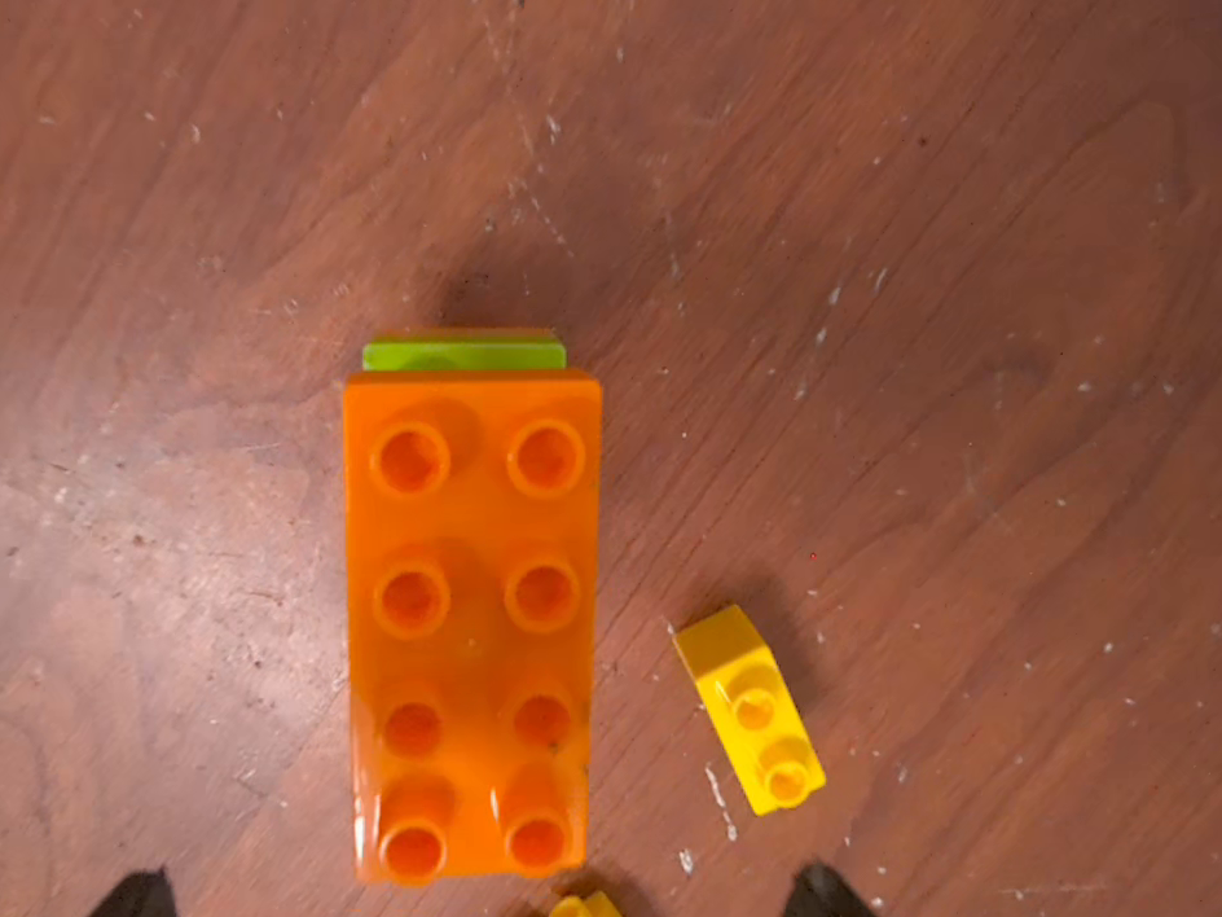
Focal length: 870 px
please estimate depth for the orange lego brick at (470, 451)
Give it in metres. Depth: 0.11 metres.
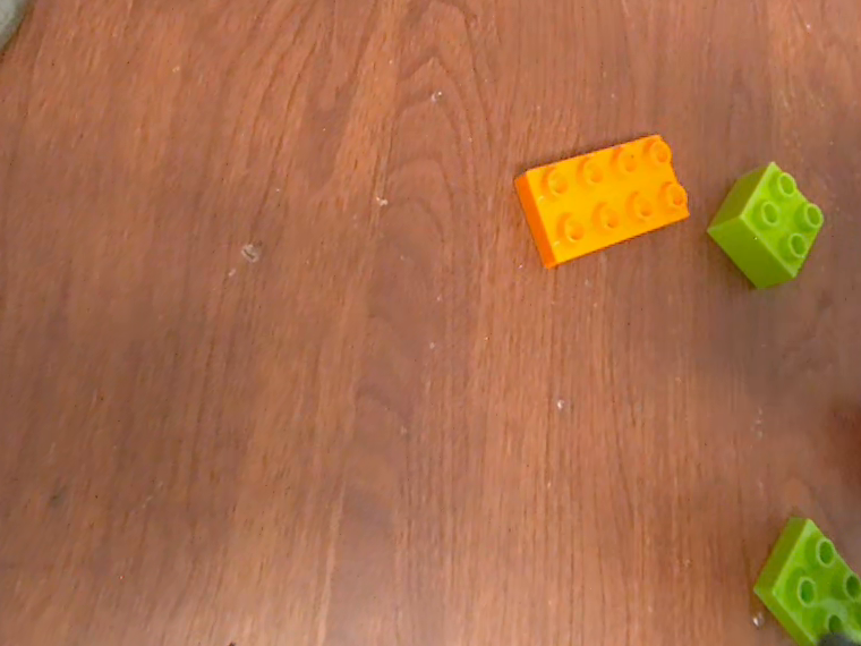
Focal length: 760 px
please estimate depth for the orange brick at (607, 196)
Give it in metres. Depth: 0.28 metres.
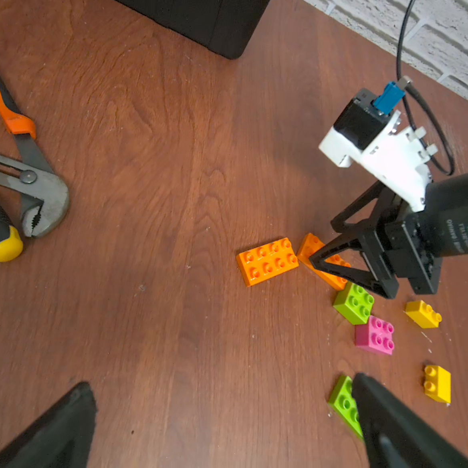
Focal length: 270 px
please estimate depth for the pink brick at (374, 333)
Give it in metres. Depth: 0.29 metres.
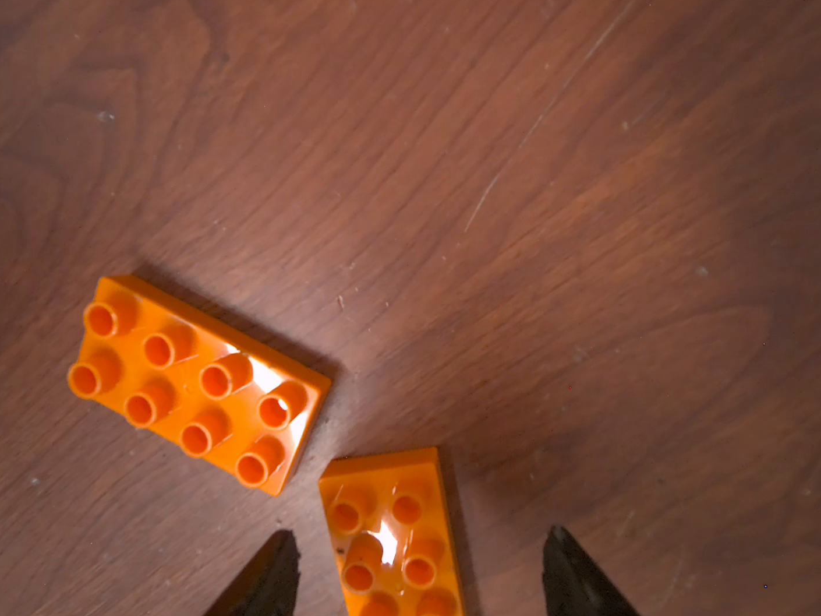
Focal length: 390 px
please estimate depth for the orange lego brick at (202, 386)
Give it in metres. Depth: 0.10 metres.
